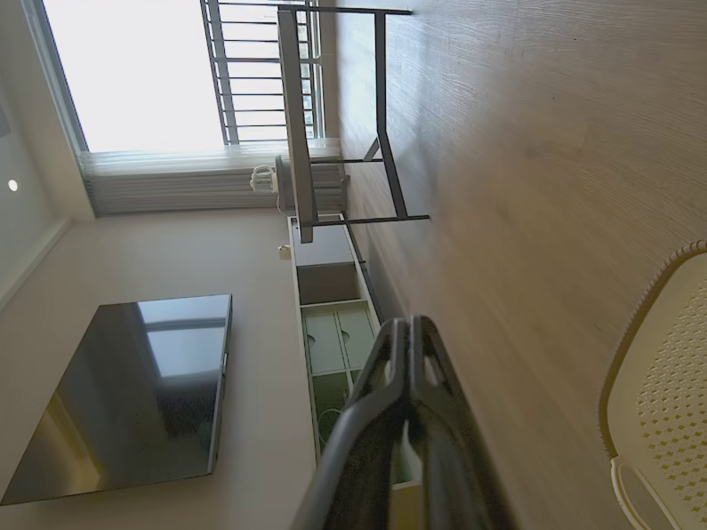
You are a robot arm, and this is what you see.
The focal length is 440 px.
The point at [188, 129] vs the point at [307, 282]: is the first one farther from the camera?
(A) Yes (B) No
A
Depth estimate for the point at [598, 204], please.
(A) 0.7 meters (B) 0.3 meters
A
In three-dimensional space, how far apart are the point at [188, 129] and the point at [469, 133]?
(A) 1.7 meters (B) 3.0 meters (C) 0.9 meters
B
